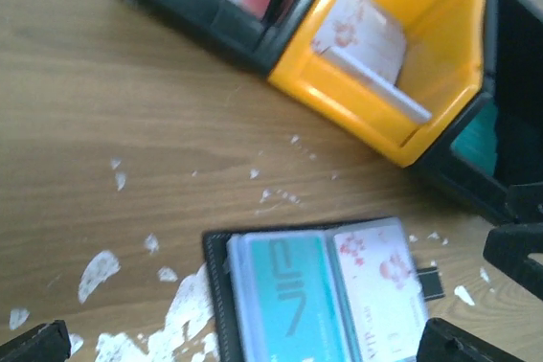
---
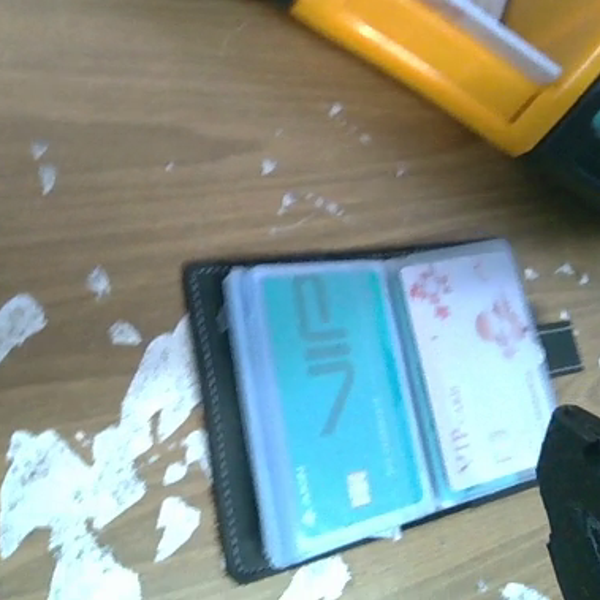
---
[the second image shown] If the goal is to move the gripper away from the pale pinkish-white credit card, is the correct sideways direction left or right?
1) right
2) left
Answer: 2) left
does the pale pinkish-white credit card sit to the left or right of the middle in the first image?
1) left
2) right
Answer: 2) right
